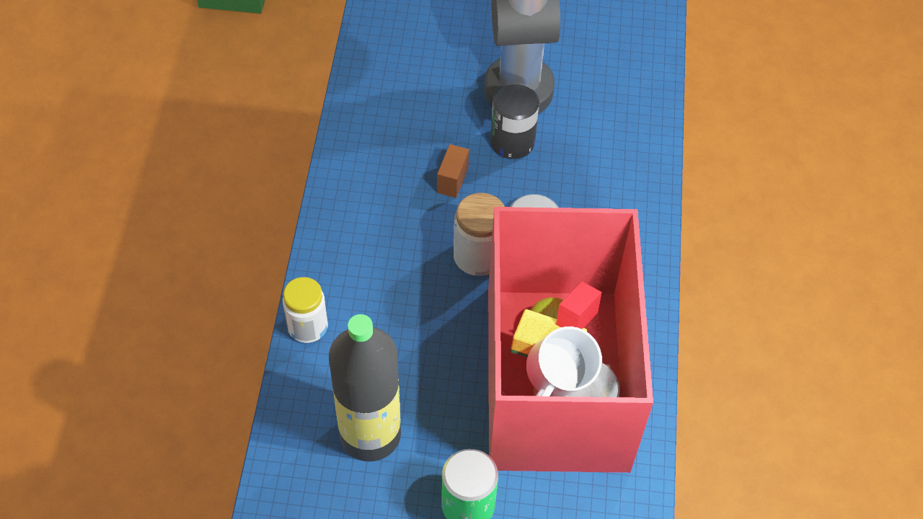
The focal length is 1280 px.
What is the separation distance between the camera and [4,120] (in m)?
3.113

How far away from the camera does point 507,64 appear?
208.8 cm

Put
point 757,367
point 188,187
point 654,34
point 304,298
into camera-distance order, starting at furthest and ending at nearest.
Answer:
1. point 188,187
2. point 757,367
3. point 654,34
4. point 304,298

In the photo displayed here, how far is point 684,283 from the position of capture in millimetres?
2899

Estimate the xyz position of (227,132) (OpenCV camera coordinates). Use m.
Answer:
(-0.567, -0.307, 3.106)

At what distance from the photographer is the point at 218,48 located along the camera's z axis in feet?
10.671

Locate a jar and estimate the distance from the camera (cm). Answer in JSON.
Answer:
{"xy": [305, 310], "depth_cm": 183.2}

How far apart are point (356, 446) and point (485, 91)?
0.690 meters

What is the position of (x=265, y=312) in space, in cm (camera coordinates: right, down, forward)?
(-43.5, 11.7, 283.6)

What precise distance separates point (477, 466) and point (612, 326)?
1.192ft

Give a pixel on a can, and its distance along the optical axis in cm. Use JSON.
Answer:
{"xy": [514, 120], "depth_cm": 201.9}

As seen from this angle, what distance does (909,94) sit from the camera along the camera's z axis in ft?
10.551

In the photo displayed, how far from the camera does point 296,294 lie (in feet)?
6.042

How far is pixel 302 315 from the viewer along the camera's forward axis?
1843mm

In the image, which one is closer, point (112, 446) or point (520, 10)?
point (520, 10)

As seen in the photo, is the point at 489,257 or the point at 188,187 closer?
the point at 489,257

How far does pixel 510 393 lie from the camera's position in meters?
1.871

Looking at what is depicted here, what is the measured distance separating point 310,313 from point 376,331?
0.842 feet

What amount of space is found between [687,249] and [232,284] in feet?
3.411
